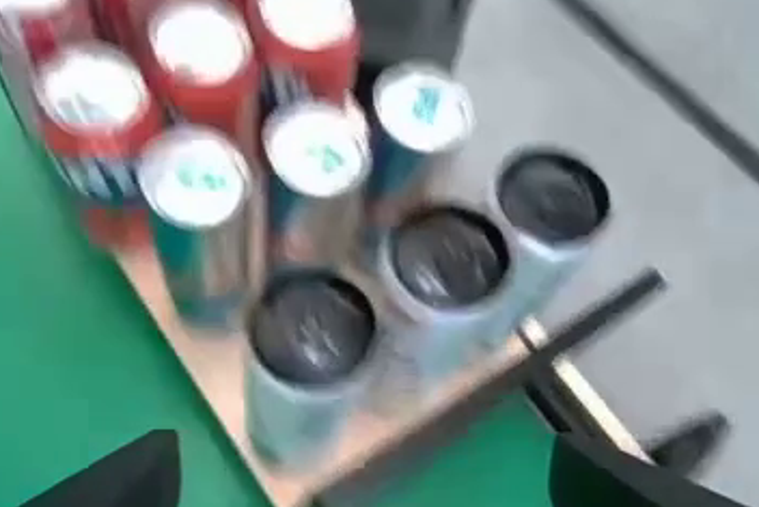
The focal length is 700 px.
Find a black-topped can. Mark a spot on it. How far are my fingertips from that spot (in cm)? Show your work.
Where the fingertips would meet: at (370, 460), depth ≈ 10.9 cm
Black-topped can: at (311, 318), depth ≈ 28.3 cm
Ahead = object depth − fingertip depth = 28.3 − 10.9 = 17.4 cm
Right of the fingertips ≈ -0.7 cm
Down from the fingertips ≈ -2.8 cm
Distance = √(ahead² + right² + down²) = √(17.4² + (-0.7)² + (-2.8)²) = 17.6 cm
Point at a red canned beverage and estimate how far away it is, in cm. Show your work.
Pixel: (102, 111)
Edge pixels: (58, 165), (162, 117)
Span in pixels = √((162 − 58)² + (165 − 117)²) = 115 px
Real span ≈ 6.6 cm
Distance = focal length × real span ÷ span in pixels = 700 × 6.6 ÷ 115 = 40.2 cm
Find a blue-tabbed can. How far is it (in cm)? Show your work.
Pixel: (192, 169)
Edge pixels: (153, 239), (251, 213)
Span in pixels = √((251 − 153)² + (239 − 213)²) = 101 px
Real span ≈ 5.3 cm
Distance = focal length × real span ÷ span in pixels = 700 × 5.3 ÷ 101 = 36.7 cm
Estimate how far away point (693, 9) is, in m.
1.751
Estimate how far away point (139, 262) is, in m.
0.464
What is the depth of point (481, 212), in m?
0.304
